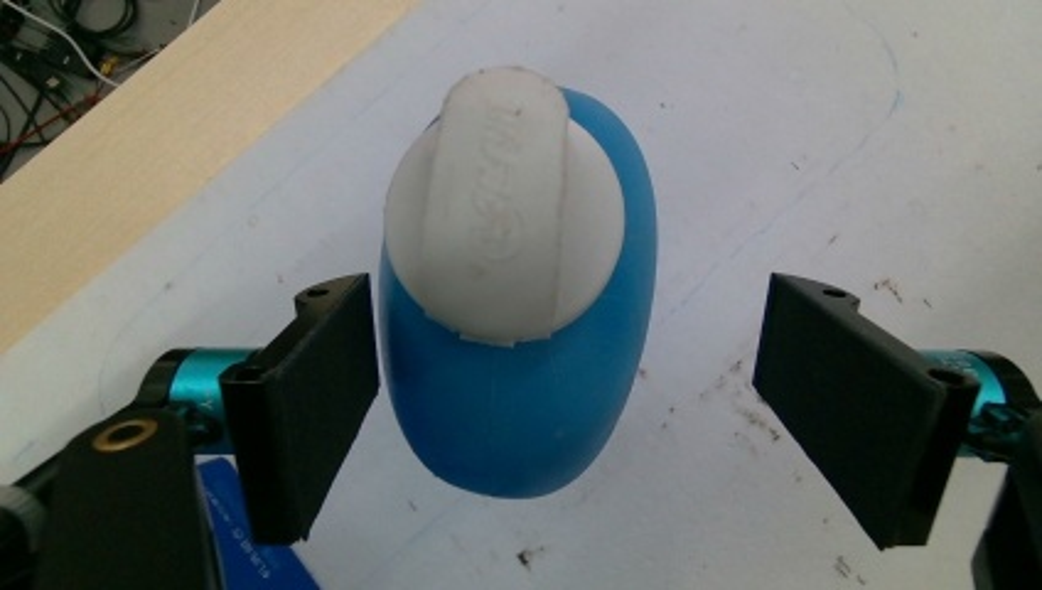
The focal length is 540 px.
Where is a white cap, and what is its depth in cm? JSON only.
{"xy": [505, 222], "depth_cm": 6.2}
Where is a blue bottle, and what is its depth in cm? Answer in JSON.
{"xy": [519, 264], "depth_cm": 6.3}
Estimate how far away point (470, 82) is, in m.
0.062
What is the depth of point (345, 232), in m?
0.269
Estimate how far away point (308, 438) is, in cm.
7.7
